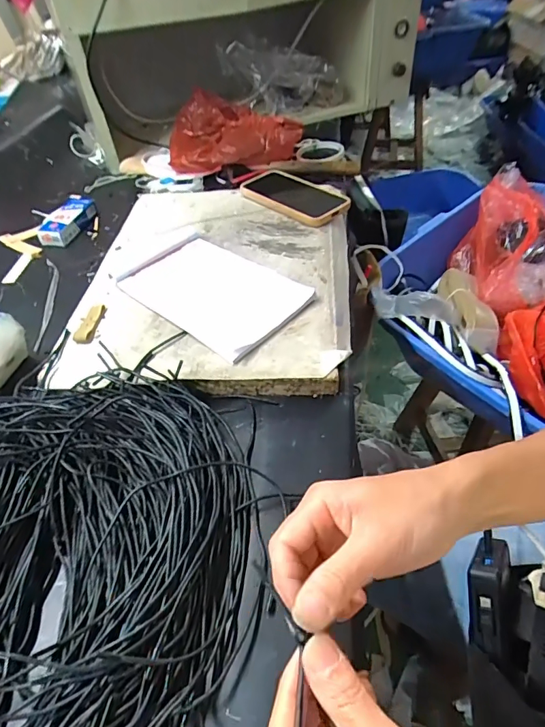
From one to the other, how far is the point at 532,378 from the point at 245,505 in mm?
441

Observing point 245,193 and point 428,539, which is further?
point 245,193

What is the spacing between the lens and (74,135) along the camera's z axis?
947mm

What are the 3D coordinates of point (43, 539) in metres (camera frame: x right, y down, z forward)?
(-0.173, 0.133, 0.336)

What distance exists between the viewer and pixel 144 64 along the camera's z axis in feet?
3.390

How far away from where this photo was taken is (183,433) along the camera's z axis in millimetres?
385

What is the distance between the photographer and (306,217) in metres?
0.593

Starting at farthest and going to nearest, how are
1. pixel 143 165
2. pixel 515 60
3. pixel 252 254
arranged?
pixel 515 60 > pixel 143 165 > pixel 252 254

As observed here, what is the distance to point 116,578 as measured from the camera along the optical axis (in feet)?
1.009

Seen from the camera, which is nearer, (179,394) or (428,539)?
(428,539)

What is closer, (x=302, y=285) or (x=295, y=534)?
(x=295, y=534)

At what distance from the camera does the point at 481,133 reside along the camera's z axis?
231.0cm

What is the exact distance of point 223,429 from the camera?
0.408m

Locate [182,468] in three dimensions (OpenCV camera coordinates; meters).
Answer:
(-0.070, 0.082, 0.345)

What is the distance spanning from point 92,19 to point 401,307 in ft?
2.135

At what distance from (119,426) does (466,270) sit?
0.666m

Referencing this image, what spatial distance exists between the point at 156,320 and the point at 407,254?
468 millimetres

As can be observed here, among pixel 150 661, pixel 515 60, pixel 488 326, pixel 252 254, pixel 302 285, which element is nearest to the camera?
pixel 150 661

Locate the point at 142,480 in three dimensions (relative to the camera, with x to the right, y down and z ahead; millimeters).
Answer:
(-104, 93, 354)

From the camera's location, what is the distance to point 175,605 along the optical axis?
0.943ft

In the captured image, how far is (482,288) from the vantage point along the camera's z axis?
720 millimetres

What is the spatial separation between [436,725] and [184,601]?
0.765 m

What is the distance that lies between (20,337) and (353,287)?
1.412 feet
